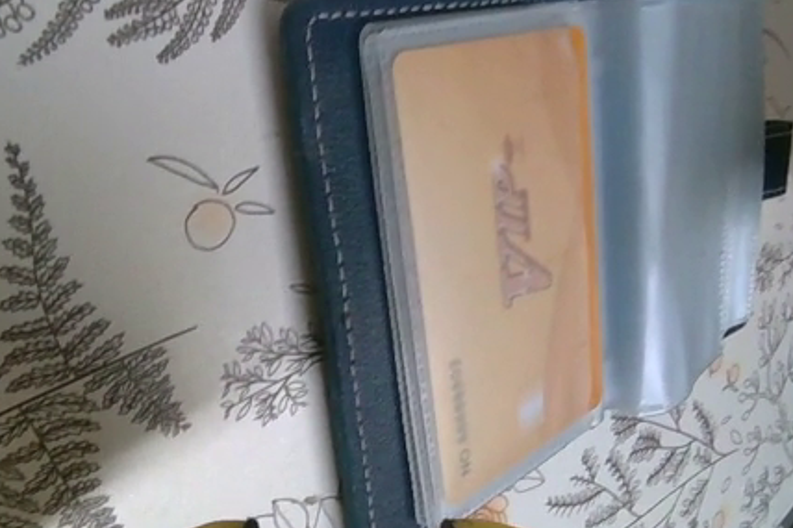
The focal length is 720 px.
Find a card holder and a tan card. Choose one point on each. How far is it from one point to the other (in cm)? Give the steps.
Card holder: at (369, 391), depth ~ 12.7 cm
Tan card: at (493, 138), depth ~ 13.4 cm
Offset across the image ~ 5.2 cm
Depth offset = 13.4 - 12.7 = 0.7 cm
Total distance = sqrt(offset across the image**2 + depth offset**2) = sqrt(5.2**2 + 0.7**2) = 5.2 cm
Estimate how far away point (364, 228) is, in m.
0.120
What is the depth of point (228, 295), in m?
0.116
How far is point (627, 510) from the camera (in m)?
0.210
